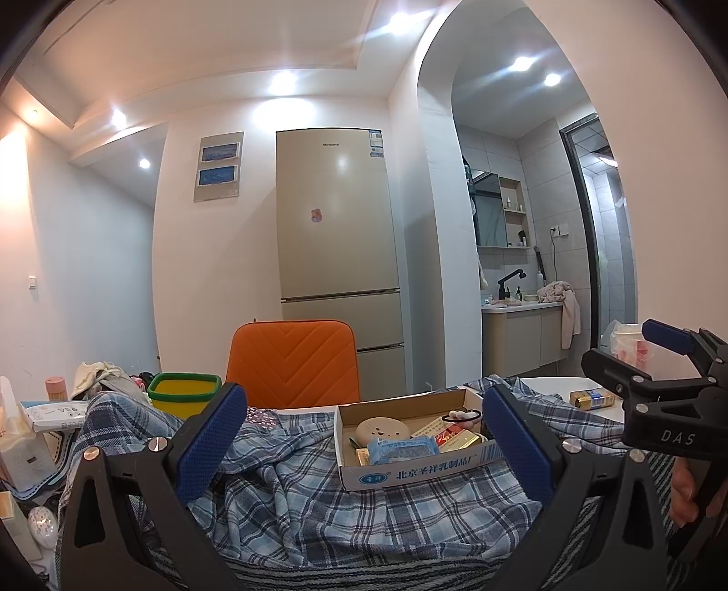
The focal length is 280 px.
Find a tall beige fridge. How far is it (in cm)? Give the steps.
Location: (339, 255)
Opposite edges: (278, 268), (397, 260)
Span in the image = √((397 - 278)² + (268 - 260)²) = 119 px
Real span ≈ 52.1 cm
Distance from the camera = focal length · real span / span in the image = 280 · 52.1 / 119 = 122.6 cm
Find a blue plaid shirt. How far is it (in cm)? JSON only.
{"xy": [364, 509], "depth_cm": 24.0}
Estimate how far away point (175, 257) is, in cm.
147.2
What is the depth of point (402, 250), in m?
1.79
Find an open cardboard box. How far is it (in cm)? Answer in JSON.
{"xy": [410, 473], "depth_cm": 27.8}
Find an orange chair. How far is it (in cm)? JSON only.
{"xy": [294, 359], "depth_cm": 64.8}
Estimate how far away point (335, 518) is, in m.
0.23
